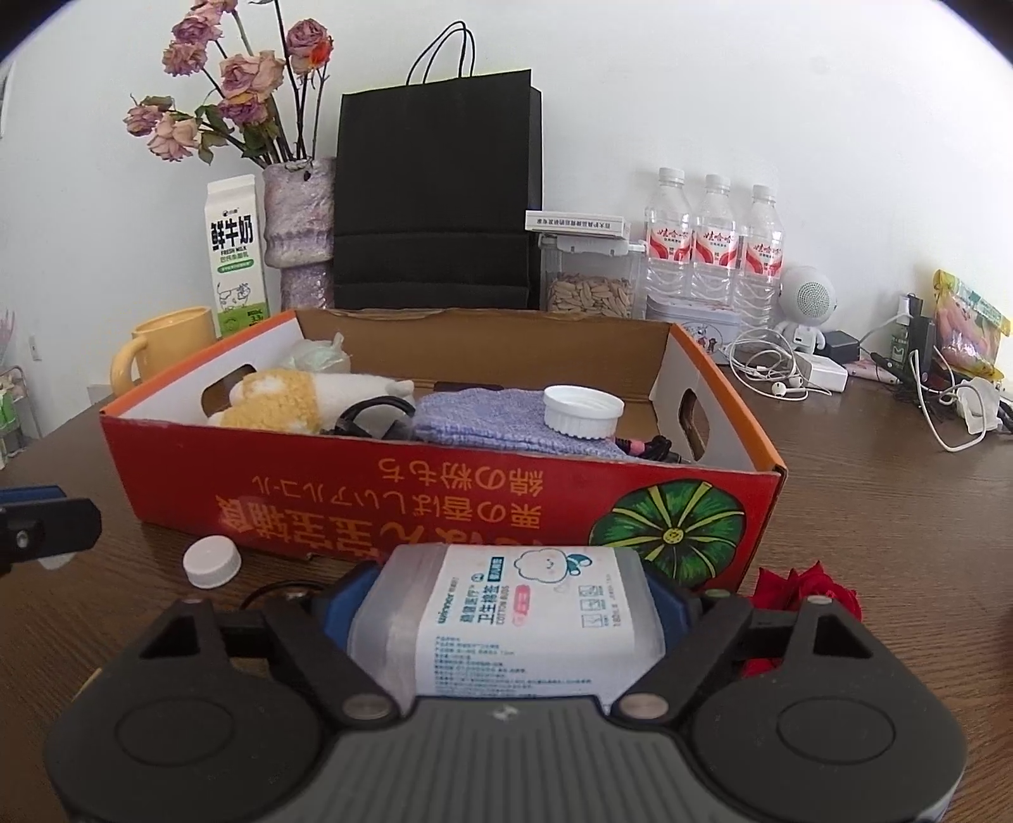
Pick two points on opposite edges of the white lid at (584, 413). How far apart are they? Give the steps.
True size: about 3.7 cm
Endpoints: (544, 407), (619, 418)
Apparent size = sqrt((619 - 544)^2 + (418 - 407)^2) = 76 px
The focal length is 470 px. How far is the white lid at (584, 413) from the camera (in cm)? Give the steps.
Depth = focal length * true size / apparent size = 470 * 3.7 / 76 = 22.9 cm
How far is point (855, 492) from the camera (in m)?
0.265
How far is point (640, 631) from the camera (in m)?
0.103
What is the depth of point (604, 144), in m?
0.509
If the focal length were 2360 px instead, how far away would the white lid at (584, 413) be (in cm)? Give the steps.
Depth = focal length * true size / apparent size = 2360 * 3.7 / 76 = 114.9 cm
